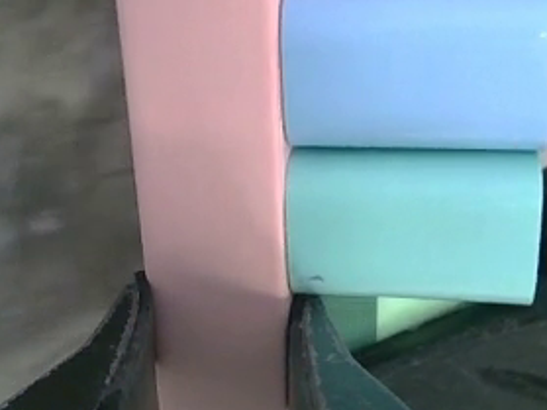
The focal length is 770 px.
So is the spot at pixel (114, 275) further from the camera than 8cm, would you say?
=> Yep
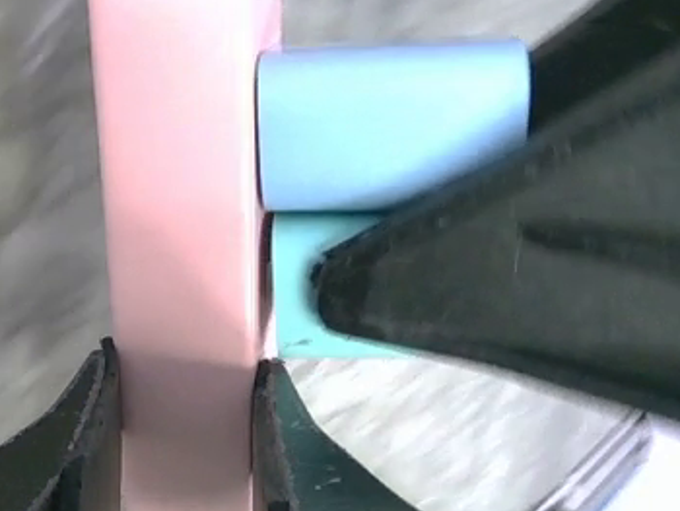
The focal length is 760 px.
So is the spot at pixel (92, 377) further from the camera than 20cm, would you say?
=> Nope
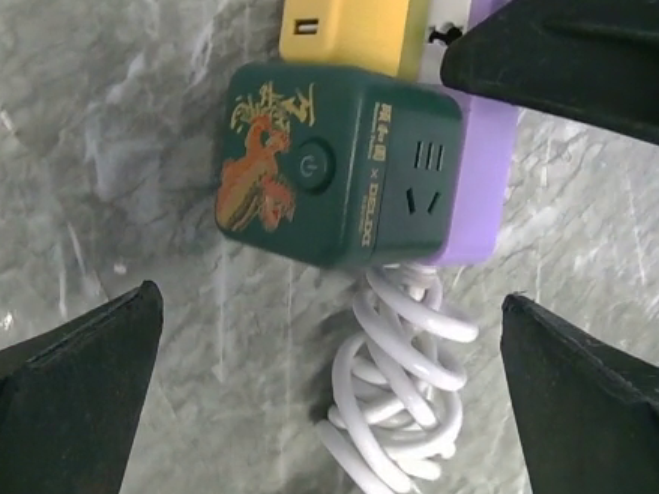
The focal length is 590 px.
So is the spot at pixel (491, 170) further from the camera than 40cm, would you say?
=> Nope
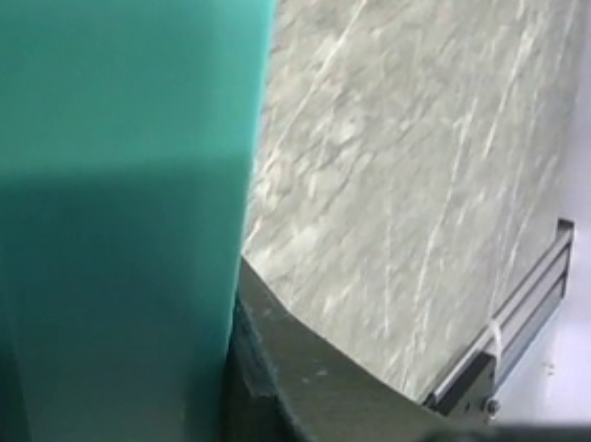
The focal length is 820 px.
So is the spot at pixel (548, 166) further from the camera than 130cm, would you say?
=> Nope
